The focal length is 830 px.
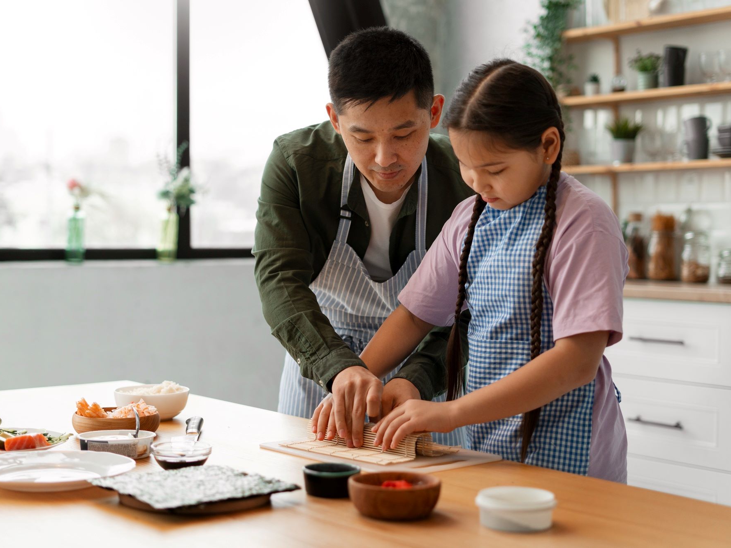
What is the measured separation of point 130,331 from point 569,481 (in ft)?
8.42

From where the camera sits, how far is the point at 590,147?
4.09 meters

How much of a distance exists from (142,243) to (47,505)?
2783 millimetres

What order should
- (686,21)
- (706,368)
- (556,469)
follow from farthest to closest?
(686,21) > (706,368) > (556,469)

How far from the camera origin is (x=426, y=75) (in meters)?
1.59

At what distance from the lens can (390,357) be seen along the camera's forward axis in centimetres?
156

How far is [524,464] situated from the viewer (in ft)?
4.17

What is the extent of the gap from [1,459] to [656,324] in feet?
8.63

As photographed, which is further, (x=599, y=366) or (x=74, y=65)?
(x=74, y=65)

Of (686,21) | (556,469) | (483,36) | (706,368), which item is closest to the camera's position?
(556,469)

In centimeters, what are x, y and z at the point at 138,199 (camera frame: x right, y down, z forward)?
(-100, -33, 366)

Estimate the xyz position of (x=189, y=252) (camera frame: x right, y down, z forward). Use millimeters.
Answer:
(-814, -99, 3843)

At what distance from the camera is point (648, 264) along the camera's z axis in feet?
12.2

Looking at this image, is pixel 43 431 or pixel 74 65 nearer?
pixel 43 431

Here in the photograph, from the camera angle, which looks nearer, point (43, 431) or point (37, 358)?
point (43, 431)

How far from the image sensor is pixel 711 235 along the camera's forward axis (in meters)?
3.67

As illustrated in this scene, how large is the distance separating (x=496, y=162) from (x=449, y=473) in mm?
492

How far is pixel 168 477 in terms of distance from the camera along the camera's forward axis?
105 centimetres

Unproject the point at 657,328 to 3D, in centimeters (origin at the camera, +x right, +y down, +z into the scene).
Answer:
(113, 21, 322)

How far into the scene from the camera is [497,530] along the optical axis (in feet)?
2.97

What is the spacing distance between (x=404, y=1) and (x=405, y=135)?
10.4 ft

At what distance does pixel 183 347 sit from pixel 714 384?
2119 mm

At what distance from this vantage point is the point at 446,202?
73.4 inches
